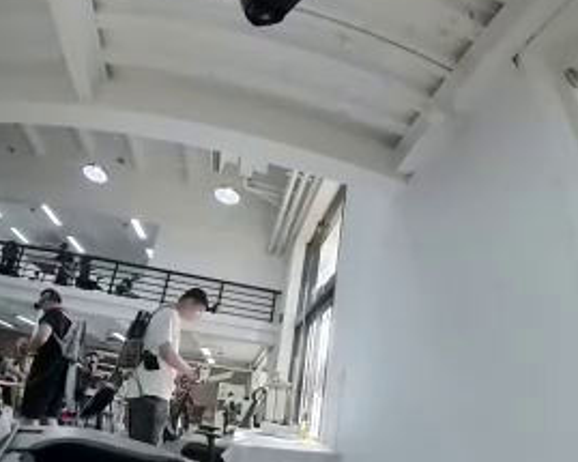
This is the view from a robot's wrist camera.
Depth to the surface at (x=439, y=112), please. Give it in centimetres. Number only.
162.9
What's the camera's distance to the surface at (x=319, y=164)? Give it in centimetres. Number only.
212.9
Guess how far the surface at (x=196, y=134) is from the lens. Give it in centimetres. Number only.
204.6
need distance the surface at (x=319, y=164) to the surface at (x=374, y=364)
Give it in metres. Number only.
1.330
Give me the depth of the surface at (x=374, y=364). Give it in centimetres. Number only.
187.1
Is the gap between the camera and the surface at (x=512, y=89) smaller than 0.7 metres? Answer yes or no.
no
